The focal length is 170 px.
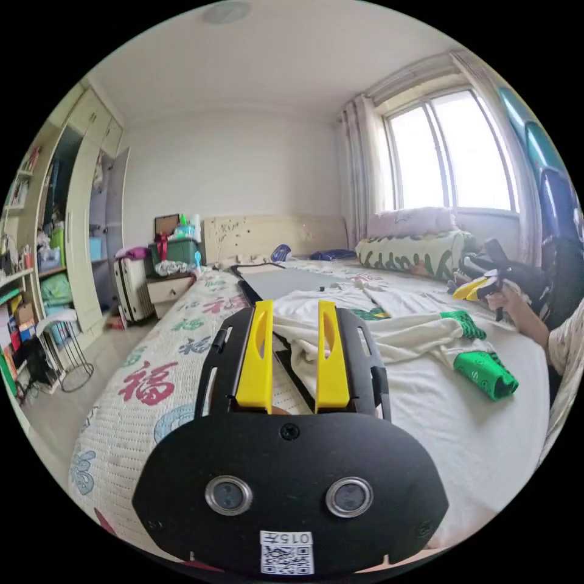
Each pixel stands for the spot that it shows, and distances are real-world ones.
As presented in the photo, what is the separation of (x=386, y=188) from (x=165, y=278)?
9.881 ft

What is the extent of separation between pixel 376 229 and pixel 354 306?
1484 millimetres

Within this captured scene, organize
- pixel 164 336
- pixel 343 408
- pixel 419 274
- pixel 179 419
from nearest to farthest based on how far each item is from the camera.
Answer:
pixel 343 408 → pixel 179 419 → pixel 164 336 → pixel 419 274

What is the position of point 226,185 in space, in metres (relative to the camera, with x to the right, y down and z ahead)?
(-1.021, -1.692, 2.111)

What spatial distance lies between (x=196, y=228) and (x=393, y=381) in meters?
2.575

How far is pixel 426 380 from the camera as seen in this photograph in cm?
20.2

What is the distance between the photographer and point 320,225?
106.52 inches

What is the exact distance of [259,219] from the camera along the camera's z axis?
2.338 meters

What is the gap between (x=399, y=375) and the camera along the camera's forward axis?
0.228 meters

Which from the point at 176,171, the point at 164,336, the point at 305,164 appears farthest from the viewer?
the point at 305,164

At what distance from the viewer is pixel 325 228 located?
2.733m

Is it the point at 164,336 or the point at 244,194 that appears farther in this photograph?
the point at 244,194

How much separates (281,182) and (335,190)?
1015 mm

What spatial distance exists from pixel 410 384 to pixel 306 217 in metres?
2.801

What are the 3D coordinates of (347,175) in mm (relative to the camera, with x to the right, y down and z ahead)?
(872, -2025, 2313)

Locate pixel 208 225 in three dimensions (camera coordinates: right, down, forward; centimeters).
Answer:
(-120.5, -102.4, 209.7)

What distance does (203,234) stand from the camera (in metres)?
2.107

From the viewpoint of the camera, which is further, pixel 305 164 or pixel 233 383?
pixel 305 164

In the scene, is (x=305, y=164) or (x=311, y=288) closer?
(x=311, y=288)

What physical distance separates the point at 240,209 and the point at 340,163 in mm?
2043

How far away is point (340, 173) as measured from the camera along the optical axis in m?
2.570

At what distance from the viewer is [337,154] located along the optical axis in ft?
8.290

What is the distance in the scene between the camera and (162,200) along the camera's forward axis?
70.74 inches
